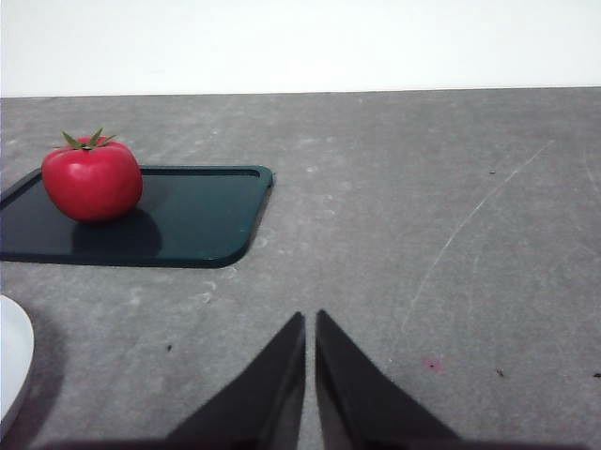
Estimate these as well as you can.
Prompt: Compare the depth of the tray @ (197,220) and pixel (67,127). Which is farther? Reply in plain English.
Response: Pixel (67,127) is deeper.

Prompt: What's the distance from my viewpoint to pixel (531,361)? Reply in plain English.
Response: Roughly 243 mm from the viewpoint.

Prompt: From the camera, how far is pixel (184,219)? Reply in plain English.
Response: It's roughly 379 mm from the lens.

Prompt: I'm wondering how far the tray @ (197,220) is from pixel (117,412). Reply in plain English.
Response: Around 180 mm, point to point.

